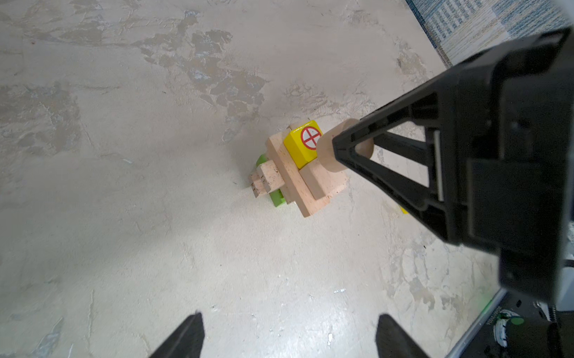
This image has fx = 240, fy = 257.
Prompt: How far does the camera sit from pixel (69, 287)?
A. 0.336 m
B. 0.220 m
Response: B. 0.220 m

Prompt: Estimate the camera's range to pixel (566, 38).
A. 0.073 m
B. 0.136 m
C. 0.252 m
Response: A. 0.073 m

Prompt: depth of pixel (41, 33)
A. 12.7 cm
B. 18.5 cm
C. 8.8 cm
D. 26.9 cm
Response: D. 26.9 cm

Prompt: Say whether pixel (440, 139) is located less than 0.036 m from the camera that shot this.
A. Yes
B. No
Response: B. No

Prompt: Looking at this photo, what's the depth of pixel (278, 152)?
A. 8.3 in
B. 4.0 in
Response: A. 8.3 in

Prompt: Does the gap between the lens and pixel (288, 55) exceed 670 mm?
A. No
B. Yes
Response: A. No

